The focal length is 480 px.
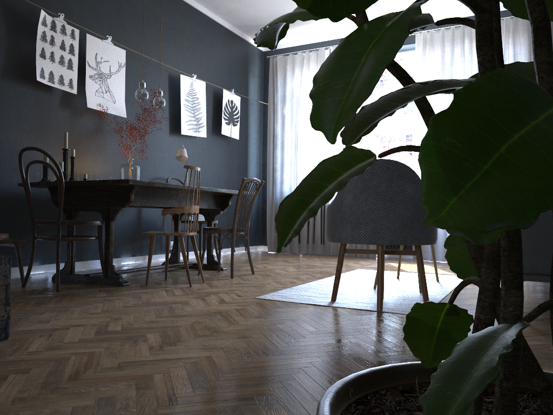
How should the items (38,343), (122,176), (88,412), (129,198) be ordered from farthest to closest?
(122,176) → (129,198) → (38,343) → (88,412)

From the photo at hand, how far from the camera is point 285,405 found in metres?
1.26

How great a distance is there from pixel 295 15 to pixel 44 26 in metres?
3.88

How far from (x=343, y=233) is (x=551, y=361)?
1.22 m

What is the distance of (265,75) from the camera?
278 inches

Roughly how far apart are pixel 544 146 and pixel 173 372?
4.59ft

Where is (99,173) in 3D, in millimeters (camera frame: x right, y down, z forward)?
(-1635, -382, 4414)

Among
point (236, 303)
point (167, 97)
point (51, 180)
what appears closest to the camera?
point (236, 303)

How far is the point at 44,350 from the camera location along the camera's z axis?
5.65 ft

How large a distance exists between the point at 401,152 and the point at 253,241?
7.83ft

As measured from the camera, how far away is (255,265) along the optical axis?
16.3 ft

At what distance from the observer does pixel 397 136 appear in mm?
6351

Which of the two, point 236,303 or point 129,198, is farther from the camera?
point 129,198

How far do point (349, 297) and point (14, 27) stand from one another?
3.22 meters

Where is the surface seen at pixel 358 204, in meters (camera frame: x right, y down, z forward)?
(0.45, -0.06, 2.60)

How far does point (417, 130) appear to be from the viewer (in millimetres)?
5840

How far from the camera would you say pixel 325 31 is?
21.1ft

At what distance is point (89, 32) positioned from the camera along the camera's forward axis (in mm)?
4303

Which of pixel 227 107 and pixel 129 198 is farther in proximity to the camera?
pixel 227 107

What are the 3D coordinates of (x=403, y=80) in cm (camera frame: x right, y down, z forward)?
(15, -16, 57)

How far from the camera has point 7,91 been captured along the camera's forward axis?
3635mm

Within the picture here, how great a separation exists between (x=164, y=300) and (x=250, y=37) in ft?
16.0

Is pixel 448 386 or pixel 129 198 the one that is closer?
pixel 448 386
